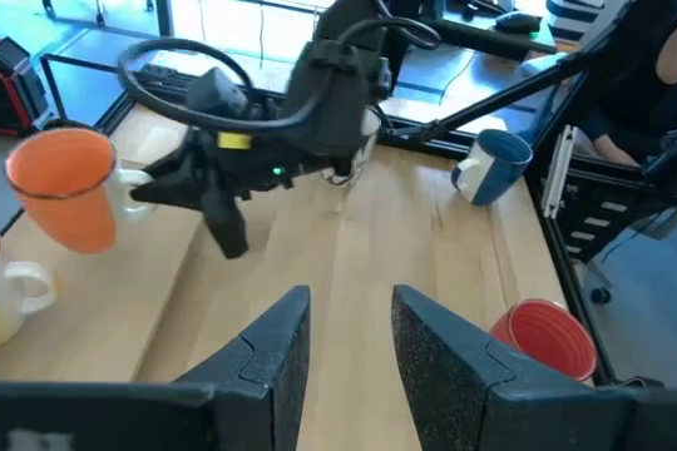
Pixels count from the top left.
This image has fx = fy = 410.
- Direction check: does moving the red mug located at (538, 327) to the white handle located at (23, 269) mean going left or right in the image?
A) left
B) right
- A
- is the orange mug located at (78, 218) sitting to the right of the fingers?
A) No
B) Yes
- A
- which way does the red mug located at (538, 327) move in the image to get to the orange mug located at (78, 218), up or down?
A) up
B) down
- A
